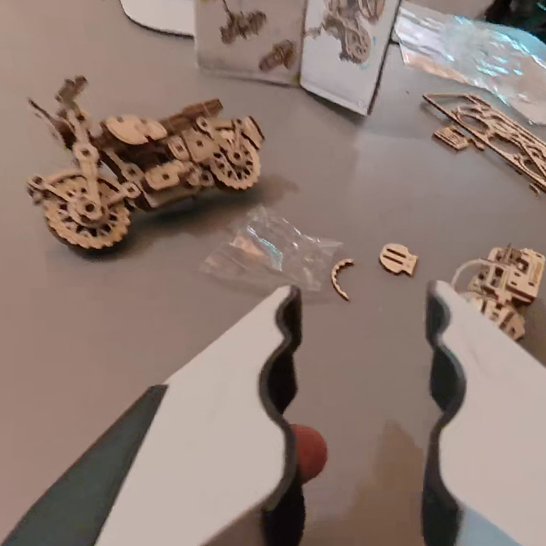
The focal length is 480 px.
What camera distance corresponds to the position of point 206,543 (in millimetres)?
63

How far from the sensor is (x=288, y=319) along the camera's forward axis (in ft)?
0.395

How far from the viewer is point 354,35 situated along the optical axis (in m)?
0.386

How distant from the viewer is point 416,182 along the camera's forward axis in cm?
36.0

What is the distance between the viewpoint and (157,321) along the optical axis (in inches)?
8.98

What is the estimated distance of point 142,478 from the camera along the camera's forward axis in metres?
0.076

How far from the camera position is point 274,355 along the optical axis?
10.1cm

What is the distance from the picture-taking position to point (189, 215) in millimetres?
288
